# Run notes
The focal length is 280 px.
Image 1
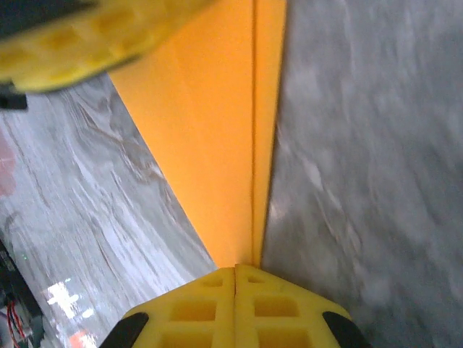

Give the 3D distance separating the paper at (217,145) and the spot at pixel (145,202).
55 mm
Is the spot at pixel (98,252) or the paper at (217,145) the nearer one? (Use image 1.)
the paper at (217,145)
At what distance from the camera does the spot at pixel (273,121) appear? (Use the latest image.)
74 mm
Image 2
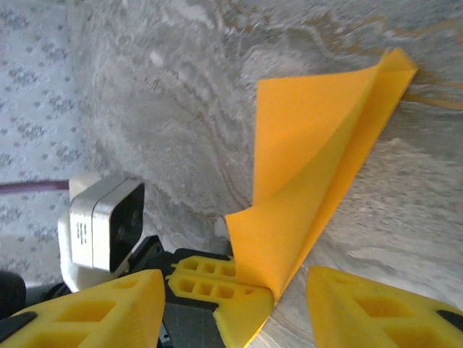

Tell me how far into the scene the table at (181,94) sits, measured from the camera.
248 mm
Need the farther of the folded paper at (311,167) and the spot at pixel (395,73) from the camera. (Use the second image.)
the folded paper at (311,167)
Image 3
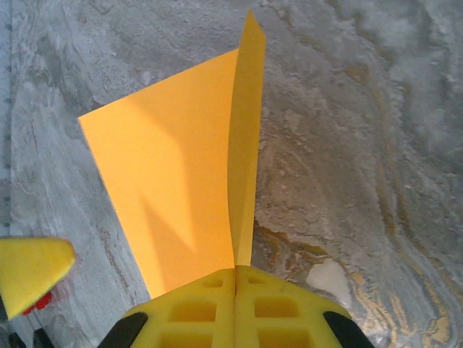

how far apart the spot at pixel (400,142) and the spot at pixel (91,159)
260 mm
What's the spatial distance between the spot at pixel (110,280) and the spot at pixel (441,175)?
271 mm
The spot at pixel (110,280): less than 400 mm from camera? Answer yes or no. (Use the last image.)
yes
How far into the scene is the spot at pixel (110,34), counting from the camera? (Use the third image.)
237 mm
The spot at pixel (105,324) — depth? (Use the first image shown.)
192 mm
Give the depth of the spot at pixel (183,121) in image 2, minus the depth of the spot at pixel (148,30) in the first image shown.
172 mm
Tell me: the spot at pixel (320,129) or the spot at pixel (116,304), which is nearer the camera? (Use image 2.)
the spot at pixel (116,304)
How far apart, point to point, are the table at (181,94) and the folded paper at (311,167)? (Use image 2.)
153 mm
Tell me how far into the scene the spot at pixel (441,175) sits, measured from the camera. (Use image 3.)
99 mm
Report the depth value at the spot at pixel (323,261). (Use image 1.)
75 mm
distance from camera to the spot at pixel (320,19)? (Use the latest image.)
123 mm
